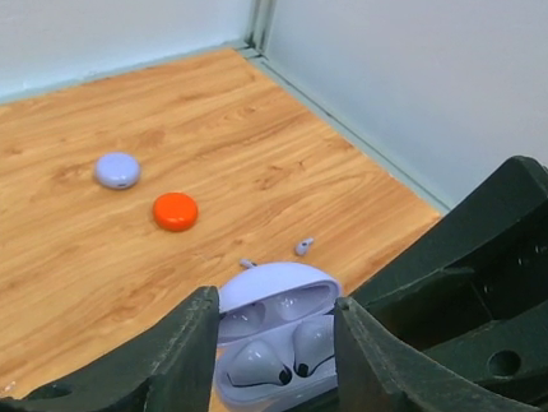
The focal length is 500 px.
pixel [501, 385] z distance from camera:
15.2 cm
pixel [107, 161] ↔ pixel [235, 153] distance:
16.5 cm
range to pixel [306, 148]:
70.0 cm
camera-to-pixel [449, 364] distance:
15.7 cm
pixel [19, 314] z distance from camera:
43.7 cm
